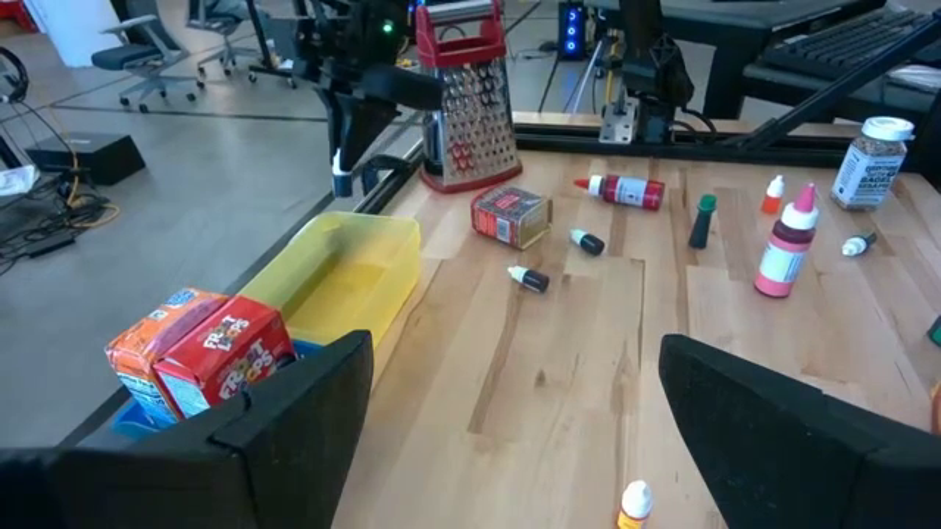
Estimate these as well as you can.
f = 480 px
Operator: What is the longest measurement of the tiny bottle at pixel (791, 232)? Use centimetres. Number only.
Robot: 10.1
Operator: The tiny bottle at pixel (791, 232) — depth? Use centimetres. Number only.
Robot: 39.1
